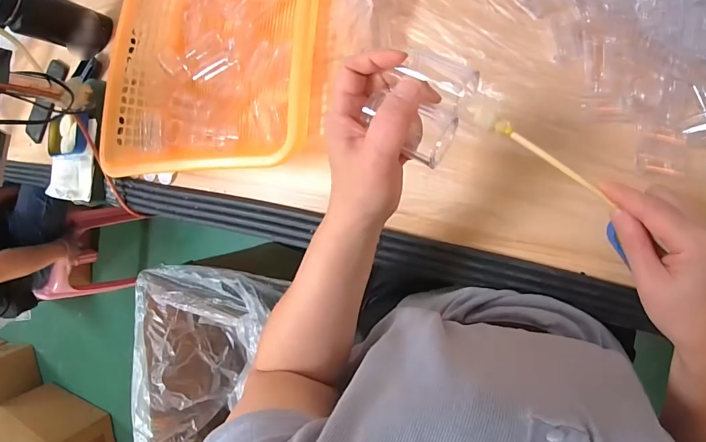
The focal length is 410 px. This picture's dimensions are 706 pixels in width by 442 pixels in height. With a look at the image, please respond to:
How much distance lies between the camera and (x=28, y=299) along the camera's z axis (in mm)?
1022

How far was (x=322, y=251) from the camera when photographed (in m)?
0.312

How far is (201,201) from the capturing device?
1.756ft

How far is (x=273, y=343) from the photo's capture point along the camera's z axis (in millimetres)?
359

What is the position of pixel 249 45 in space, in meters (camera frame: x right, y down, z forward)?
(-0.140, -0.239, 0.510)

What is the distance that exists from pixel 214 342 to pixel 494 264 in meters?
0.644

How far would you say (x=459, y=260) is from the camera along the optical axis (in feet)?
1.446

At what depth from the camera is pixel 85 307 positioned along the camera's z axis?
1.674 m

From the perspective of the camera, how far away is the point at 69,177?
0.564 metres

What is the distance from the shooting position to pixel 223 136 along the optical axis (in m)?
0.519

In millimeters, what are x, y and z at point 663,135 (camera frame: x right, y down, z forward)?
(362, -116, 381)

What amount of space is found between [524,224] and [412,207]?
128 millimetres

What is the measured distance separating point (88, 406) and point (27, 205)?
150.1 centimetres

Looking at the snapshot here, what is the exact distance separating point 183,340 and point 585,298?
0.739 m

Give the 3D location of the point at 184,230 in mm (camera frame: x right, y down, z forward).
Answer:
(-594, 18, 1370)

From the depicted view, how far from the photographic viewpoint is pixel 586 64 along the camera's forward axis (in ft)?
1.277
